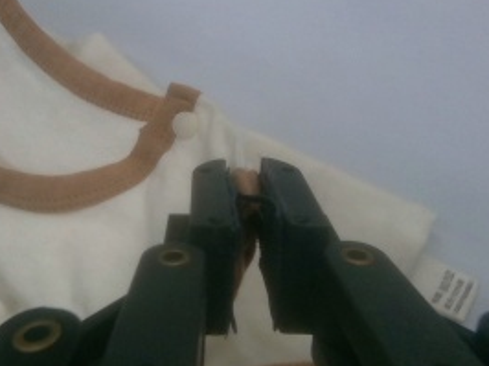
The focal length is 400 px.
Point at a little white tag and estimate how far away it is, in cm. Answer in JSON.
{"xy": [447, 287], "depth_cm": 14.0}
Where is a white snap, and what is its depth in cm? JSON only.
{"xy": [186, 120], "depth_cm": 17.6}
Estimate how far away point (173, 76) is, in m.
0.21
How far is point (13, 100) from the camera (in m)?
0.19
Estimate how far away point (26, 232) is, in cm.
16.4
